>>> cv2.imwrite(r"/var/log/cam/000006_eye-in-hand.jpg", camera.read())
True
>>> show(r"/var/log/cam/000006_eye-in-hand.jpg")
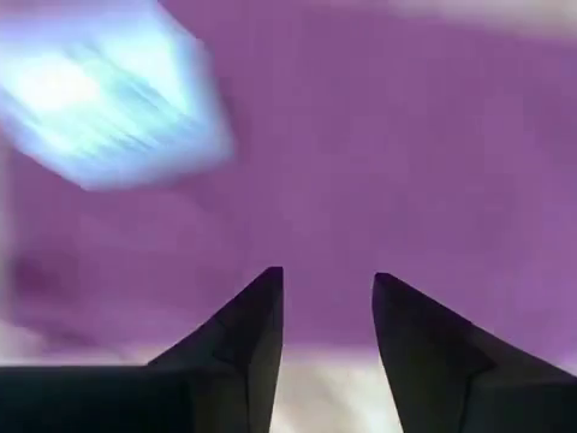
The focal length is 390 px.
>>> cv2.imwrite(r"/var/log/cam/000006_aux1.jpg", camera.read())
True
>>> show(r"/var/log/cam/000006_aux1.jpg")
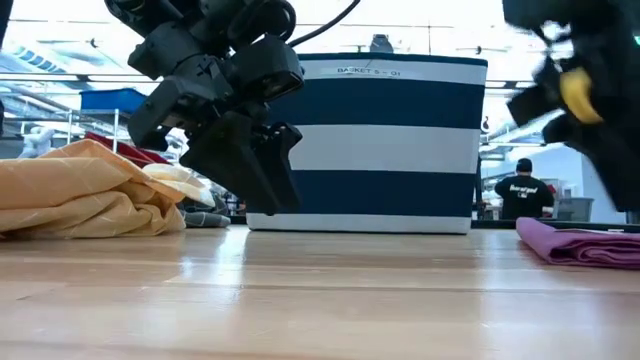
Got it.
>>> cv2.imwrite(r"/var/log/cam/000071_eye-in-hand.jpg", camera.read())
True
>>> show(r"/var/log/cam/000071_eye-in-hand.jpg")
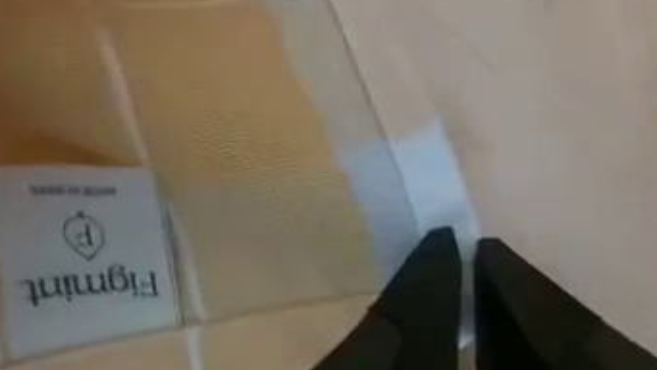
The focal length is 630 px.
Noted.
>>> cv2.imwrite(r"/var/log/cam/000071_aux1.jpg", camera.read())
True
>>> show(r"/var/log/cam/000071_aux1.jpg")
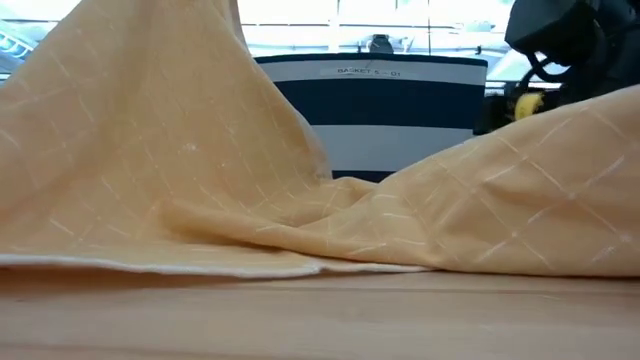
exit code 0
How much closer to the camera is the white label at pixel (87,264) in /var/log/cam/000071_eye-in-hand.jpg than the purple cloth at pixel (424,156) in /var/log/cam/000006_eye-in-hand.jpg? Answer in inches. 0.9
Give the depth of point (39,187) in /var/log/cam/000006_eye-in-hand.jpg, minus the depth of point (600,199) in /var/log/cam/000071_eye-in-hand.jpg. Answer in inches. 0.8
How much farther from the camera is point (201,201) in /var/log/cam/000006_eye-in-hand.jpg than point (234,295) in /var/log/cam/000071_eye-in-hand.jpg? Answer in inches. 0.9
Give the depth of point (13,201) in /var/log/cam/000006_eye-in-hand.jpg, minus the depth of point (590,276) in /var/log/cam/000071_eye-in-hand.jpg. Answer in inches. 0.9
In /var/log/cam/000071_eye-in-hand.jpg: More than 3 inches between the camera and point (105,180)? yes
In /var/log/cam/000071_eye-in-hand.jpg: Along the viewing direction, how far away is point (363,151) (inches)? 4.3
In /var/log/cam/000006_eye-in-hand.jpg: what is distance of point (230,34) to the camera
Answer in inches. 4.5
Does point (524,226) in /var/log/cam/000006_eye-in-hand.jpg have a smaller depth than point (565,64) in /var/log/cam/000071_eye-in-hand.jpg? no
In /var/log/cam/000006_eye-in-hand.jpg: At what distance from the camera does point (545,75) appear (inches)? 4.8
